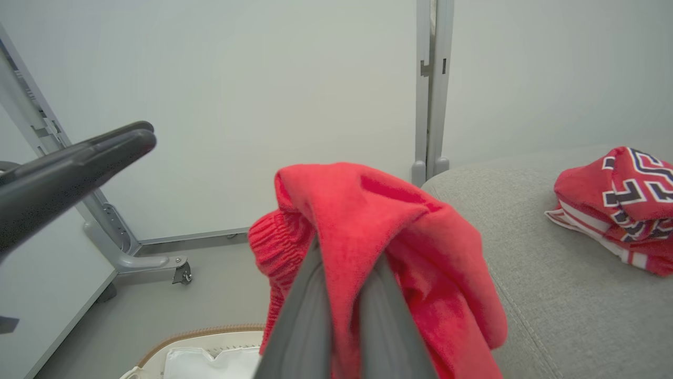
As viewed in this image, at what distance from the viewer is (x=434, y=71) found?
24.91 inches

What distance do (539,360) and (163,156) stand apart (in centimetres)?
85.6

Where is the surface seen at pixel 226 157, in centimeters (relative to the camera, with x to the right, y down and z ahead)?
(-30.5, -8.5, 72.1)

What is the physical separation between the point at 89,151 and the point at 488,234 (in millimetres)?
377

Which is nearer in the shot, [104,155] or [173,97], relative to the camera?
[104,155]

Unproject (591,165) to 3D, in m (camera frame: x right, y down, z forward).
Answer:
(0.240, -0.022, 0.235)

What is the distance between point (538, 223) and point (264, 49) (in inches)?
24.30

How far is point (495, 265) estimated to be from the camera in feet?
0.946

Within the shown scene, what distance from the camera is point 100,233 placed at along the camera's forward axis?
688mm

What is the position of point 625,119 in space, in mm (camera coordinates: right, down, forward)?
(815, -193, 688)

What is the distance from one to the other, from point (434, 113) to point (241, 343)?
684 millimetres

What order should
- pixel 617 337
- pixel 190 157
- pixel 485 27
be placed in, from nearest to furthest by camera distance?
pixel 617 337
pixel 485 27
pixel 190 157

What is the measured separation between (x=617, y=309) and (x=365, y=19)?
629 millimetres

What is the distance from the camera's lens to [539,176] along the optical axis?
375 mm

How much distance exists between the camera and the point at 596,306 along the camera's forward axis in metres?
0.213

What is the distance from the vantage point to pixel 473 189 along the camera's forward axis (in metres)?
0.396

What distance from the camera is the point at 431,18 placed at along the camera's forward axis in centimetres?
58.4

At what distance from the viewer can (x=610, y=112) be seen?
26.71 inches

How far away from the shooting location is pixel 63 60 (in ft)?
1.890

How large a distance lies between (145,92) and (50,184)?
66.6 cm

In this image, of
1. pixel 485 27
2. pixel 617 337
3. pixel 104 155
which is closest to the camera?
pixel 104 155

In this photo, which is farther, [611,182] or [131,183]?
[131,183]

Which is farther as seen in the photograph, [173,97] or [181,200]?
[181,200]
